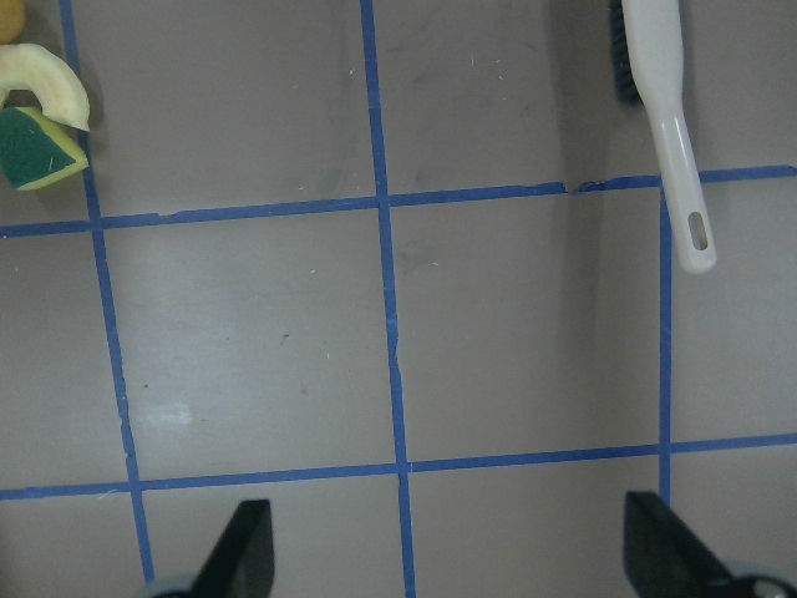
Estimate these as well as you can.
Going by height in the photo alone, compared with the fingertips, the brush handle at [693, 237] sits higher.
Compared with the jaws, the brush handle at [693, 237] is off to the right.
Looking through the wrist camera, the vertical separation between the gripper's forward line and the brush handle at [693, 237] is 0.077 m up.
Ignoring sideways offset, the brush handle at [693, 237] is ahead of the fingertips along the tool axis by 0.260 m.
